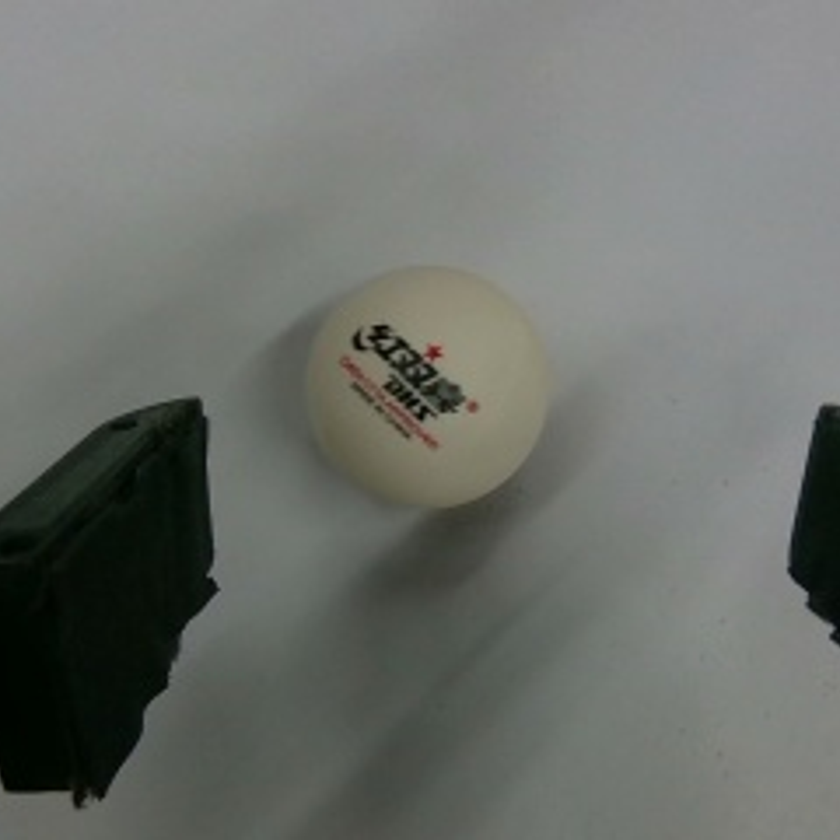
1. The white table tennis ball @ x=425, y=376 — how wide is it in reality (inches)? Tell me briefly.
In reality, the white table tennis ball @ x=425, y=376 is 1.4 inches wide.
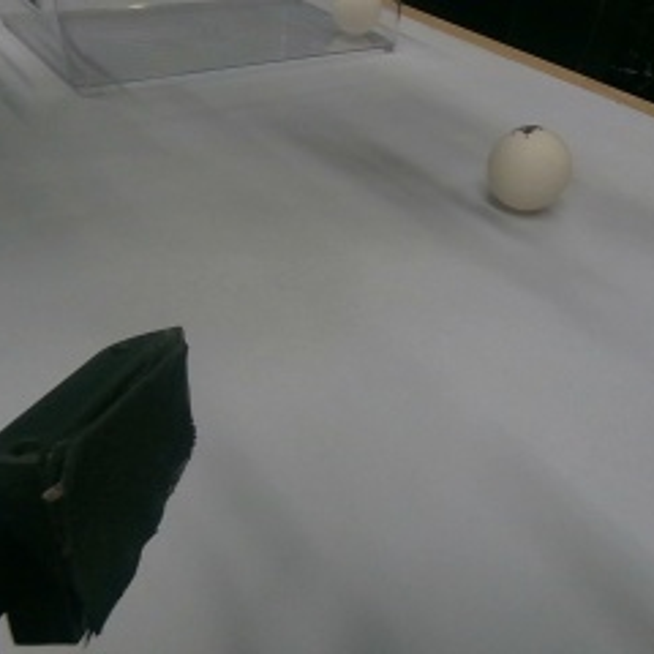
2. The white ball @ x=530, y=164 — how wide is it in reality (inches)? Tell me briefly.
In reality, the white ball @ x=530, y=164 is 1.5 inches wide.
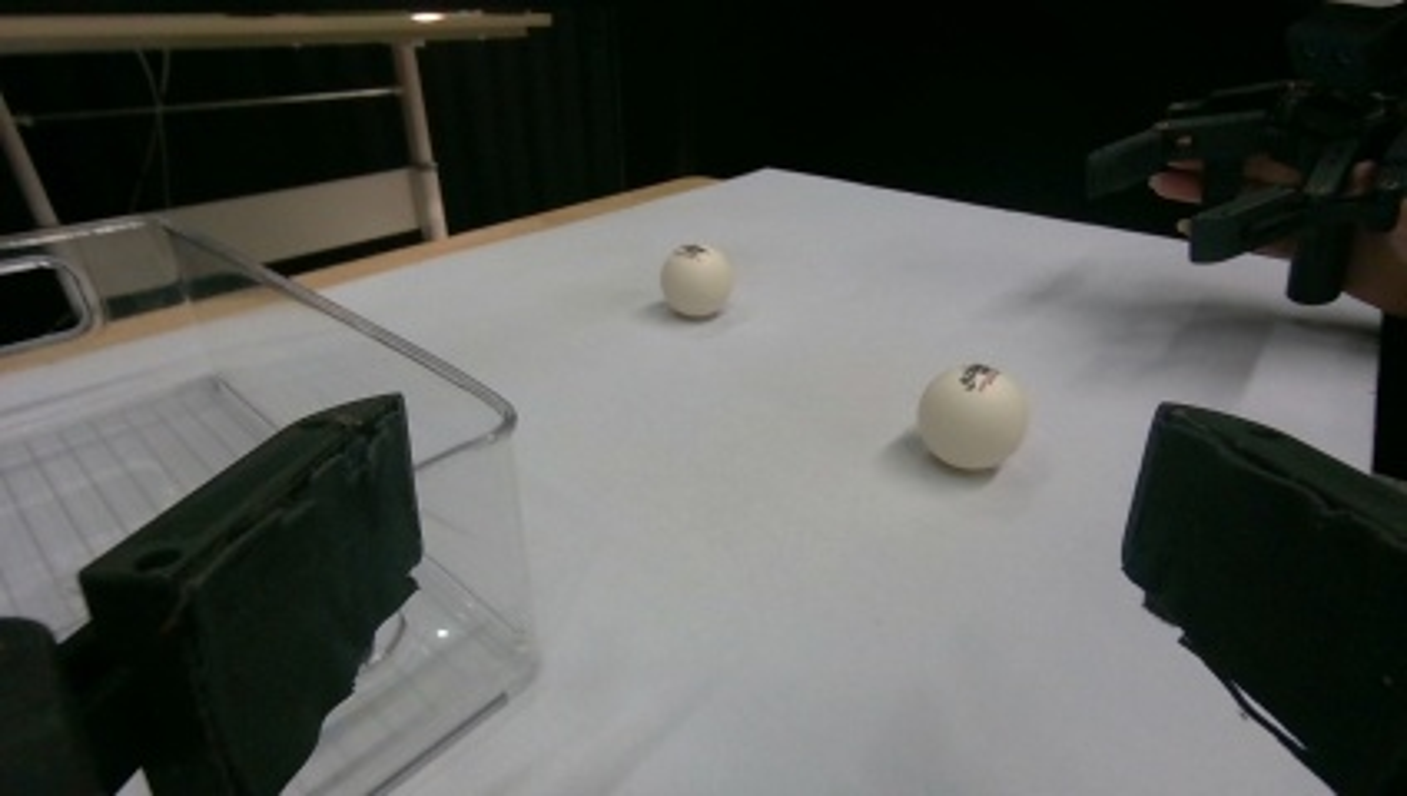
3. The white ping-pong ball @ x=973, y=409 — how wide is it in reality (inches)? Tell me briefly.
In reality, the white ping-pong ball @ x=973, y=409 is 1.5 inches wide.
